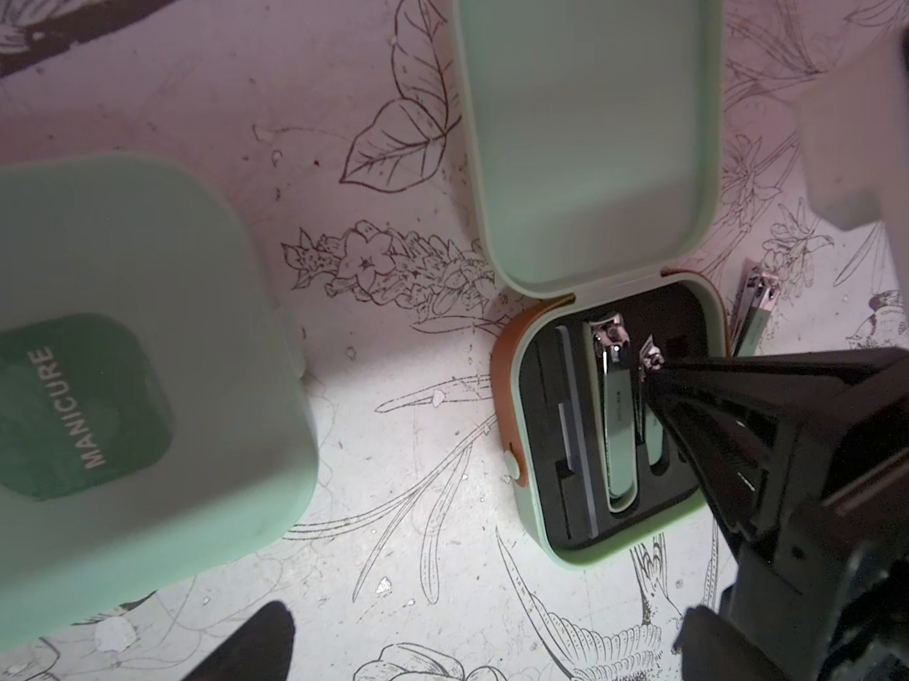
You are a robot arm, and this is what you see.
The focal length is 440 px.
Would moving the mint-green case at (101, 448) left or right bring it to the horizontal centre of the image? right
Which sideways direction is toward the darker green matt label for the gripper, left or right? left
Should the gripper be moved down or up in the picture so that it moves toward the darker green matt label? up
